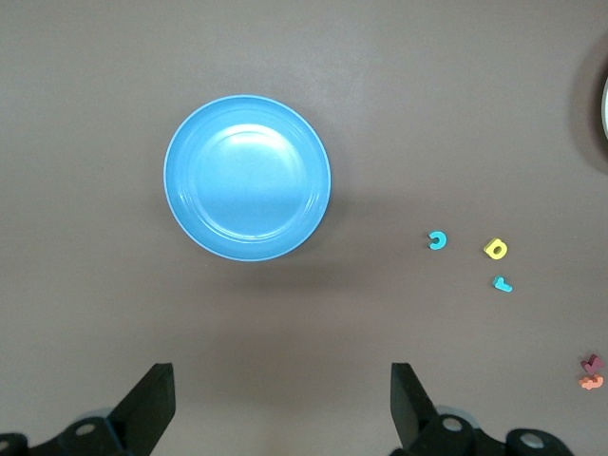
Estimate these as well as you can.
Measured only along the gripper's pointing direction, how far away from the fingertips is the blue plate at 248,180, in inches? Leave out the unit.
12.0
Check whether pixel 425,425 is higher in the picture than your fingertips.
no
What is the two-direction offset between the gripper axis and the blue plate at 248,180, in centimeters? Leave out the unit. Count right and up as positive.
[-6.3, 10.1]
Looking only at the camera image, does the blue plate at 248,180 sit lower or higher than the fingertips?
higher
